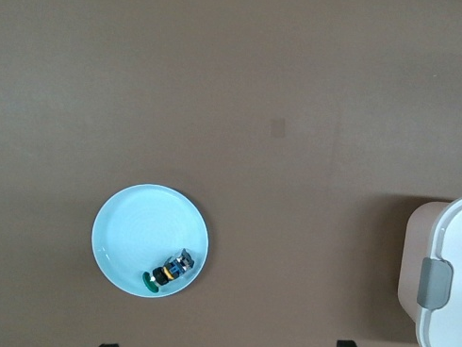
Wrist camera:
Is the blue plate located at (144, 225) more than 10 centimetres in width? Yes
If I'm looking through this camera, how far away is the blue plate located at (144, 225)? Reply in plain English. It's roughly 59.3 centimetres from the lens.
